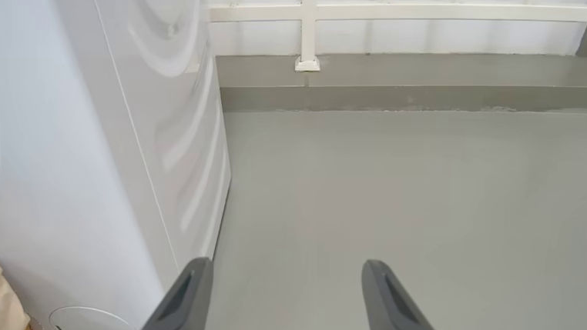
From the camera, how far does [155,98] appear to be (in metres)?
0.372

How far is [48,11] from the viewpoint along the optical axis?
0.223 metres

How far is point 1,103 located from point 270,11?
2.577 feet

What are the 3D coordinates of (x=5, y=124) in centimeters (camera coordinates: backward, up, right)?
(-26.5, 3.0, -20.9)

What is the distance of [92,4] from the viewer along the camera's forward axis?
0.263m

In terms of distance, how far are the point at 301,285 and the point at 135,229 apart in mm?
308

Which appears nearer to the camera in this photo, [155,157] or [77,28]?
[77,28]

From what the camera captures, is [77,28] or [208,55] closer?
[77,28]

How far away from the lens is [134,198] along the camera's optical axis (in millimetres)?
320

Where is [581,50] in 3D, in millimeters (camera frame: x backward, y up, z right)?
(-1194, 346, 872)

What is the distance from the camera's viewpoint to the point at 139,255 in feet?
1.132

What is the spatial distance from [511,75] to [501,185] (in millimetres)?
437

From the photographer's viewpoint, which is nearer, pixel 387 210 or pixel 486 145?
pixel 387 210

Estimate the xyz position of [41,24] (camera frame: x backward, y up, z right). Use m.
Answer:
(-0.227, 0.085, -0.151)

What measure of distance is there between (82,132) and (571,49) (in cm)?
139.5

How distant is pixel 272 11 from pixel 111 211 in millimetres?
769

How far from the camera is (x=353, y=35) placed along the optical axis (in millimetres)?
1149

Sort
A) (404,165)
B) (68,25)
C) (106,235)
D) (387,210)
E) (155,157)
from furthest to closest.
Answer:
(404,165) → (387,210) → (155,157) → (106,235) → (68,25)

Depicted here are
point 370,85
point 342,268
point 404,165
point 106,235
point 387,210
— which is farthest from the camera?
point 370,85

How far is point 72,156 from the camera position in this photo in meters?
0.281

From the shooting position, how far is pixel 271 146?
0.892m

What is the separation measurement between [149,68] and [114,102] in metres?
0.080

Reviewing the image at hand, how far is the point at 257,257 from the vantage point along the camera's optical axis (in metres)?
0.609
